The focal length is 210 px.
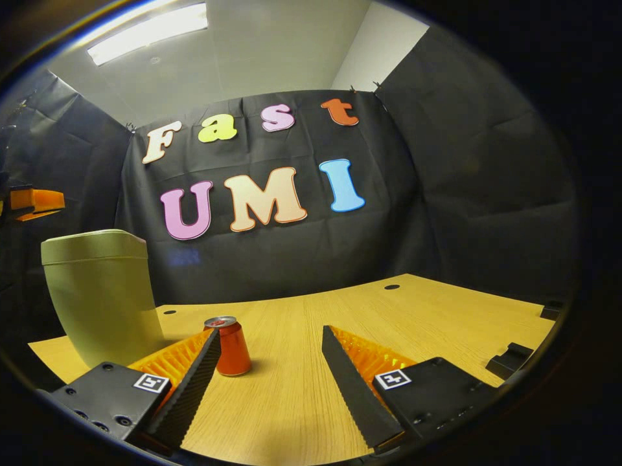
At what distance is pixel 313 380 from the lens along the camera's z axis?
24.6 cm

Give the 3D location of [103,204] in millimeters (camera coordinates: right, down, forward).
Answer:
(-1076, -225, 724)

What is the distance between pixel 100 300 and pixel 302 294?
0.77 m

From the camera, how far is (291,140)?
1009 mm

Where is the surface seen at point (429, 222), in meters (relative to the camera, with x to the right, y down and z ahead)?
(0.638, -0.076, 1.010)

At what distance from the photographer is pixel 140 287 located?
0.28 metres

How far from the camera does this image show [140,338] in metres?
0.22

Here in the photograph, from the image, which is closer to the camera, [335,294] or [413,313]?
[413,313]

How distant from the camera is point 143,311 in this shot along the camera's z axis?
0.26m

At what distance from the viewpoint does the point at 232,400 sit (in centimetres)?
18.7

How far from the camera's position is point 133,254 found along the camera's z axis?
0.27m

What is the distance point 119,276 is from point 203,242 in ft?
2.24

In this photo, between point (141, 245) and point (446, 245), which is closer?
point (141, 245)

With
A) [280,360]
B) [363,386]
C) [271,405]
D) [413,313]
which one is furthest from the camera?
[413,313]

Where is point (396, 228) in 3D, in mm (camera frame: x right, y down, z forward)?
(418, -36, 977)

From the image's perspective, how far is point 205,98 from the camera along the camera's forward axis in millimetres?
1366

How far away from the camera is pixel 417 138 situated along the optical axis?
977 mm

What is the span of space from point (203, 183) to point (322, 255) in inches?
26.82

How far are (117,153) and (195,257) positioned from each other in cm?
93.9

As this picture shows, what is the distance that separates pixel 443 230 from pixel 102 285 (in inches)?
48.62

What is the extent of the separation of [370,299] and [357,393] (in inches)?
23.89

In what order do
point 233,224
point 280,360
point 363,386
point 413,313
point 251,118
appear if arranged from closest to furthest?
point 363,386 → point 280,360 → point 413,313 → point 233,224 → point 251,118

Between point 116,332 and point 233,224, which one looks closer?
point 116,332
